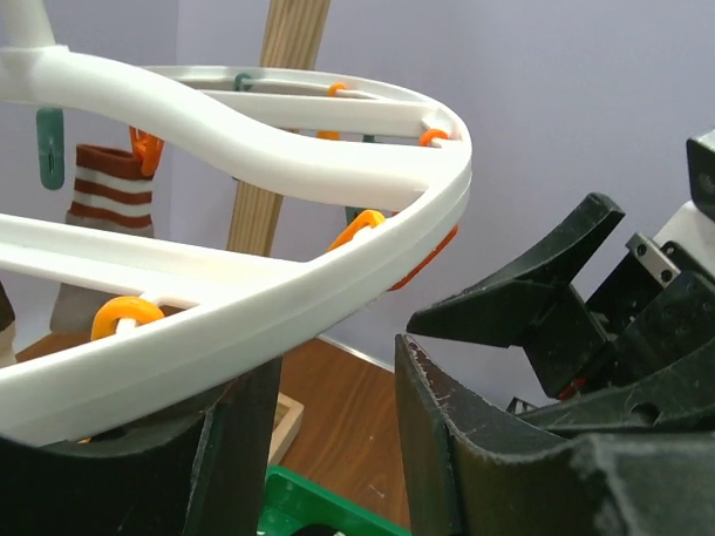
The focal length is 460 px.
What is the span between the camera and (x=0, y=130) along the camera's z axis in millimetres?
530

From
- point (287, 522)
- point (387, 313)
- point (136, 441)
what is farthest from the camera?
point (387, 313)

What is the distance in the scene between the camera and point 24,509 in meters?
0.039

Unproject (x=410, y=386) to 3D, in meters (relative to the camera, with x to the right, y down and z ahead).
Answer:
(0.012, 0.027, 0.104)

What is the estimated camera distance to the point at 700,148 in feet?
0.606

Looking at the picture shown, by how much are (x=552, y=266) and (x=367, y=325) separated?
623 mm

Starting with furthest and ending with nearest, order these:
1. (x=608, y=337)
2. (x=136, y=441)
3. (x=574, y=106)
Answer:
(x=574, y=106) > (x=608, y=337) > (x=136, y=441)

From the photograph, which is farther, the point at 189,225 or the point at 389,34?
the point at 189,225

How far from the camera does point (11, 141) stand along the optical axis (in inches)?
21.55

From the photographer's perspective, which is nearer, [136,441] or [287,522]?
[136,441]

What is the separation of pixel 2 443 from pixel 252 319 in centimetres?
5.1

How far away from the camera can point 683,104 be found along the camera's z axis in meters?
0.544

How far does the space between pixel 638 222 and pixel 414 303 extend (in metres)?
0.358

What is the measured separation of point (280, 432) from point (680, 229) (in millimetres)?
492

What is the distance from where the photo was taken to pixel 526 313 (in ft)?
0.840

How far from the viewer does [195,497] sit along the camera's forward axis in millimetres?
70

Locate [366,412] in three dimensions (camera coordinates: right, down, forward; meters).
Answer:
(0.014, 0.223, 0.706)

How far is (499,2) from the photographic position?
569mm

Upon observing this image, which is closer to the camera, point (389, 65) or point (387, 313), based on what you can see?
point (389, 65)

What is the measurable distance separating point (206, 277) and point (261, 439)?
0.044 m

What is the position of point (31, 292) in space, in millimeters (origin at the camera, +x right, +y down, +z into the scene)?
(-472, 36, 657)

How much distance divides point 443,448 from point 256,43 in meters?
0.751

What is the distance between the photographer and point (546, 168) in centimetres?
62.8
